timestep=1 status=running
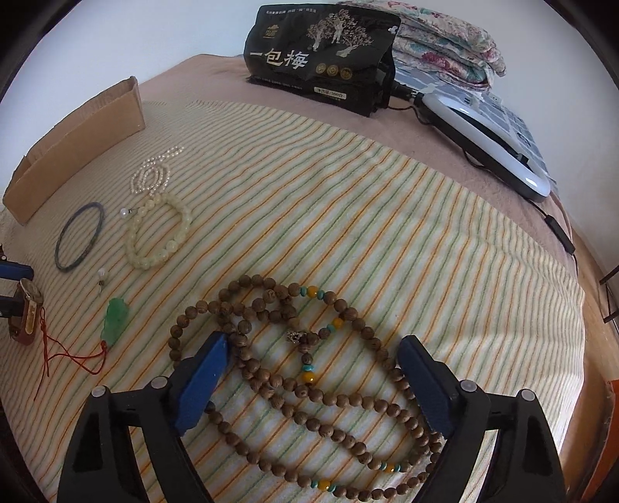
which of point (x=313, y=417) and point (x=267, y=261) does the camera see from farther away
It would be point (x=267, y=261).
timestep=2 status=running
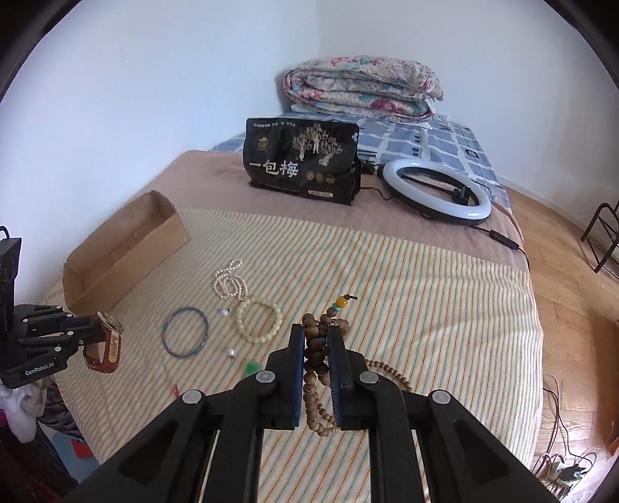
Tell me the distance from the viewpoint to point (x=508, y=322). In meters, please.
0.235m, roughly.
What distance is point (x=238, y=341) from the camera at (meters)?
I'd say 0.258m.
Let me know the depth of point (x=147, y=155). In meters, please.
0.542m from the camera.
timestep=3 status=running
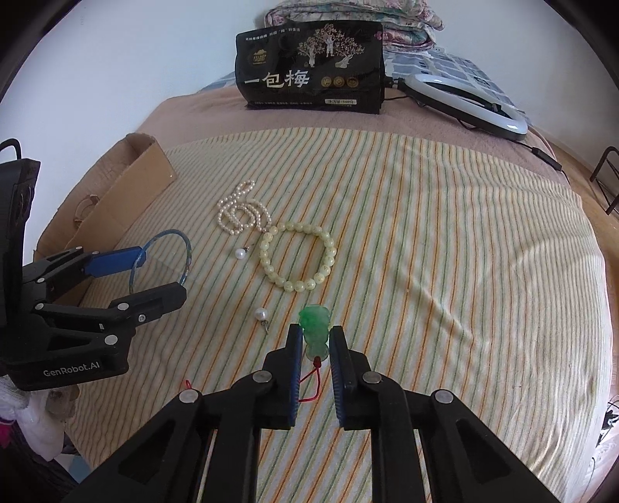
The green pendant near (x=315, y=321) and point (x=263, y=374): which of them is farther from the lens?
The green pendant near (x=315, y=321), it's more distant.
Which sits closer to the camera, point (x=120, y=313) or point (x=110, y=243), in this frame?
Pretty sure it's point (x=120, y=313).
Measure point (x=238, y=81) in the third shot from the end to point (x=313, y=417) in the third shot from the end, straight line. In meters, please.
Straight line: 0.454m.
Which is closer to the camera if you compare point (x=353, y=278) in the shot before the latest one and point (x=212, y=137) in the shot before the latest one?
Point (x=353, y=278) in the shot before the latest one, it seems.
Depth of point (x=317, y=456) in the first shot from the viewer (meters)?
That's 0.085m.
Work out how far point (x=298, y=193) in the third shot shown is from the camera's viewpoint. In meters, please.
It's 0.211m away.
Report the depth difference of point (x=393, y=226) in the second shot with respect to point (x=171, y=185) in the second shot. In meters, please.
About -0.160m.
